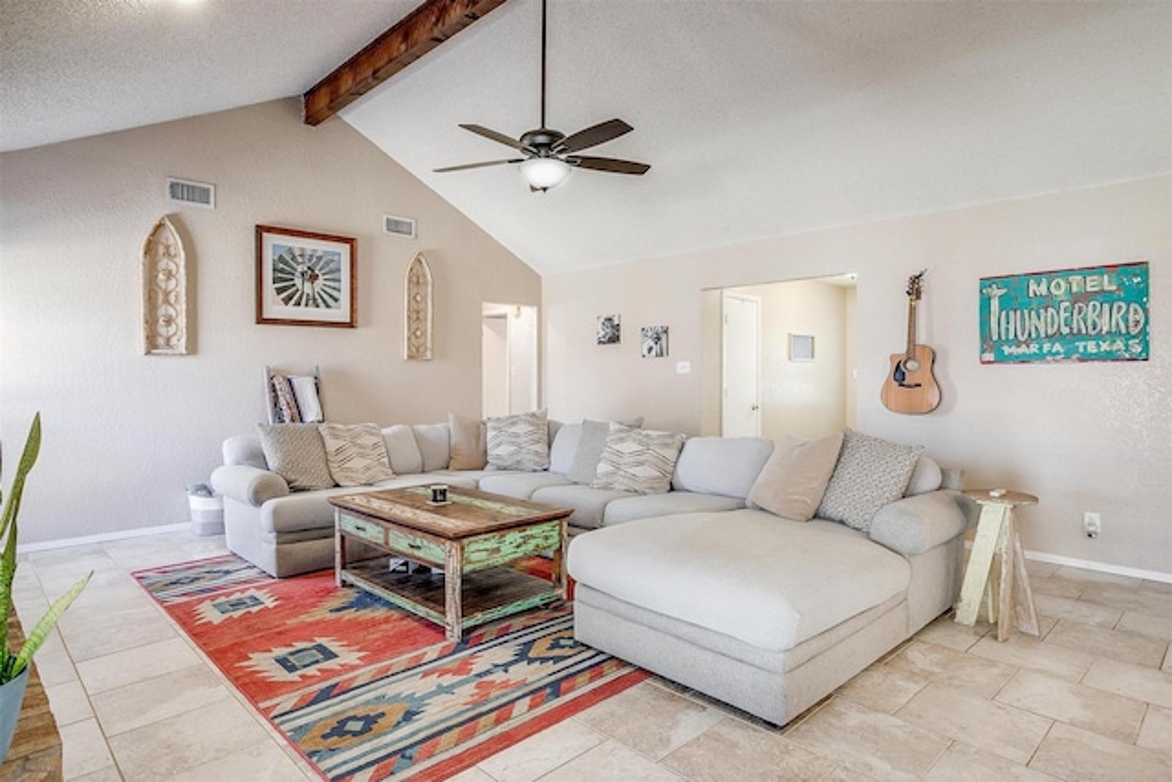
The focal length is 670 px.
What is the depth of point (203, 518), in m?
4.87
